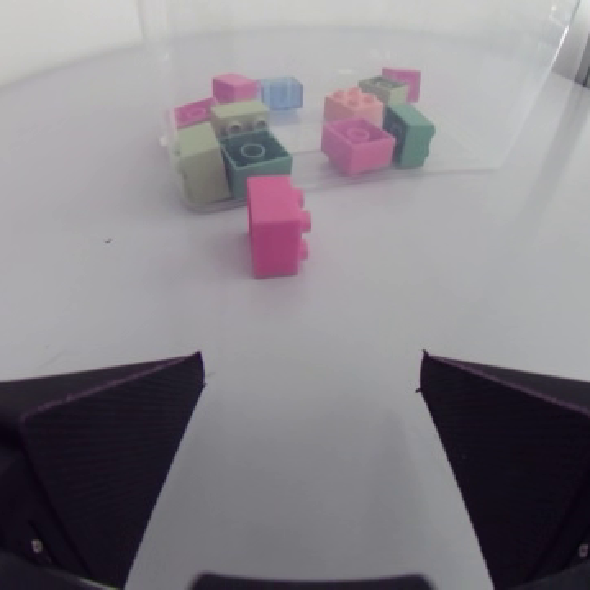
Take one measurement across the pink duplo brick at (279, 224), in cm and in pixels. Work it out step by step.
Actual size ≈ 4.3 cm
Endpoints: (277, 176), (282, 276)
Size in pixels = √((282 − 277)² + (276 − 176)²) = 100 px
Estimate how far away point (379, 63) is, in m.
0.154
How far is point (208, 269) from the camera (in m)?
0.163
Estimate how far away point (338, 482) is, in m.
0.106
